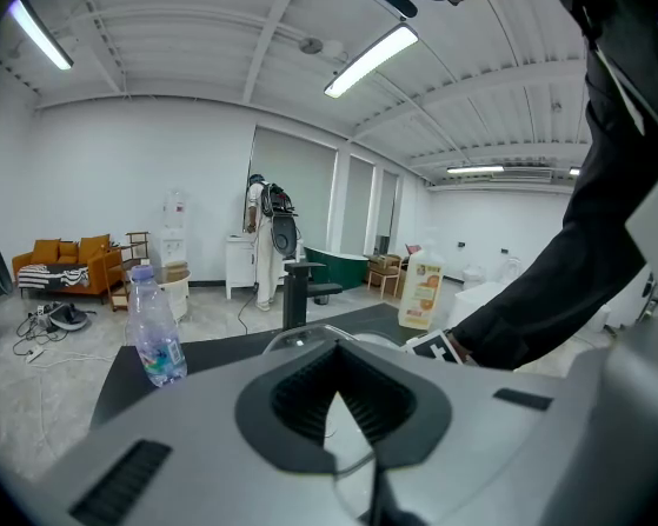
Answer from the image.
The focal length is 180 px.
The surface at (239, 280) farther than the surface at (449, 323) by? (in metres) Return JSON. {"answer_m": 0.73}
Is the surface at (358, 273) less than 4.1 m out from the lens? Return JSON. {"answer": true}
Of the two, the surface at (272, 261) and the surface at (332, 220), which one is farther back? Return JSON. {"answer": "surface at (332, 220)"}
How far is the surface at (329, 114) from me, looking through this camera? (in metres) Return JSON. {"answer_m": 2.32}
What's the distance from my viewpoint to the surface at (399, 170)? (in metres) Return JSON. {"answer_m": 3.65}
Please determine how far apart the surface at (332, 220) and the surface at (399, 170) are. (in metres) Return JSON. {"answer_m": 2.17}
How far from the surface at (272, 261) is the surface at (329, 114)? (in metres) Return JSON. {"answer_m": 2.48}
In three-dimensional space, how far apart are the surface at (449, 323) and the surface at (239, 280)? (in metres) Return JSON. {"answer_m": 2.33}
